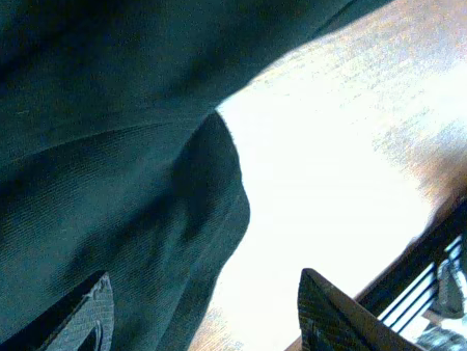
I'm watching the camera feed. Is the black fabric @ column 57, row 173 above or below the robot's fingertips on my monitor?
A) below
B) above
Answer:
B
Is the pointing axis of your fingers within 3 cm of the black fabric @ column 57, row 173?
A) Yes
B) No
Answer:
B
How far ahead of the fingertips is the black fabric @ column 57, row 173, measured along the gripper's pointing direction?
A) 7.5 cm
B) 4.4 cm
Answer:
B
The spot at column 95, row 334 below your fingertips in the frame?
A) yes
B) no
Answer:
A
